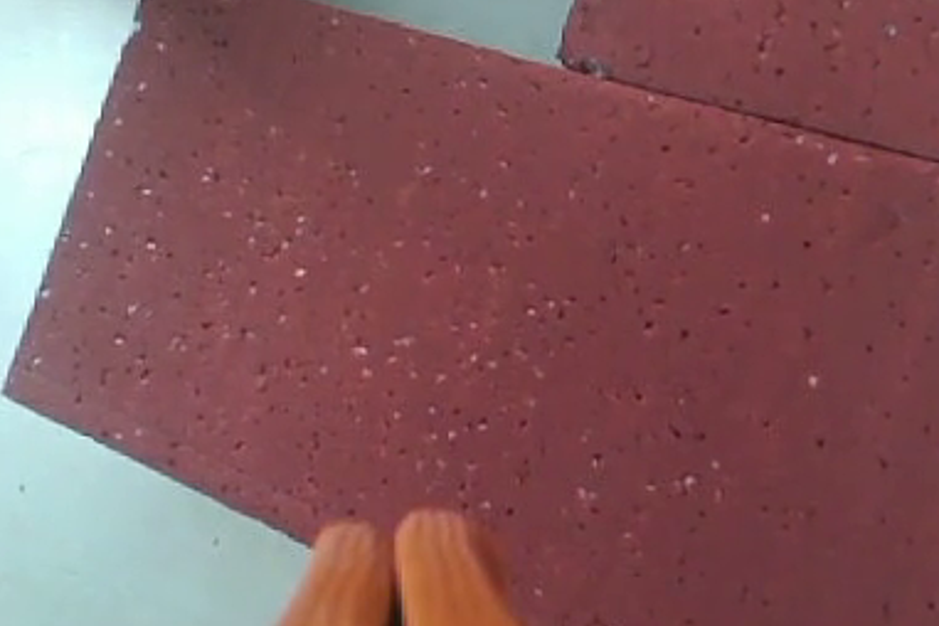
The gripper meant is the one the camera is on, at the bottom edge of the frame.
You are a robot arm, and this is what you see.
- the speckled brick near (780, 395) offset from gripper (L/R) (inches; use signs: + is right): 3.0
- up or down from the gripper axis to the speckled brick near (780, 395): down
